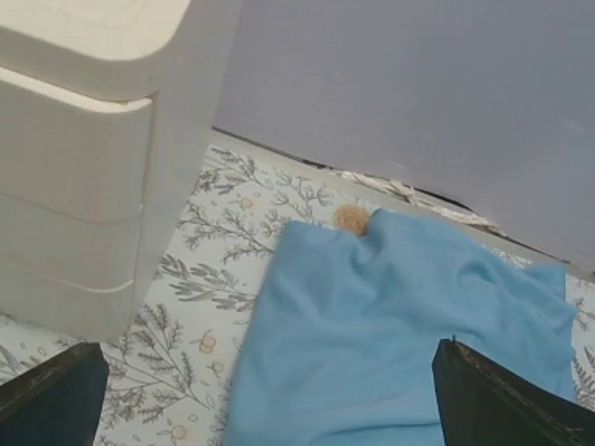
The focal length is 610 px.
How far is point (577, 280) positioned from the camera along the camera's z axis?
22.86 inches

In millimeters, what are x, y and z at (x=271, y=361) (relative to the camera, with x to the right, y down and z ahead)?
(-19, 97, 422)

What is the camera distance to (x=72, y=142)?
25.0 cm

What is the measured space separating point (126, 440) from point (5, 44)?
26.0 centimetres

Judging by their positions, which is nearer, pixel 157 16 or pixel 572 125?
pixel 157 16

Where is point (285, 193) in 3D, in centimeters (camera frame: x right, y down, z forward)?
(-1.1, -2.5, 53.8)

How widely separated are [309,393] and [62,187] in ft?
0.709

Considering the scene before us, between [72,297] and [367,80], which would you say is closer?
[72,297]

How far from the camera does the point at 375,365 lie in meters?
0.430

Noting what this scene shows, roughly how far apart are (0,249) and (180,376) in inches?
5.90

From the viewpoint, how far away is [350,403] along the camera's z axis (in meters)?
0.396

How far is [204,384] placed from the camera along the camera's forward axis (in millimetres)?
419

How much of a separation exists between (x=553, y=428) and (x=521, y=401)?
0.039ft

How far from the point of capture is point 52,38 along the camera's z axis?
0.718 ft

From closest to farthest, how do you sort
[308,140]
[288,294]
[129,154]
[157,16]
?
[157,16], [129,154], [288,294], [308,140]

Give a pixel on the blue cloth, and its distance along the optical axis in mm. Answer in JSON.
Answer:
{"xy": [390, 348], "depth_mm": 440}

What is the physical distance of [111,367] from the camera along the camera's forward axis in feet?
1.333

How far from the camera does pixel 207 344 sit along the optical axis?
43.6 centimetres
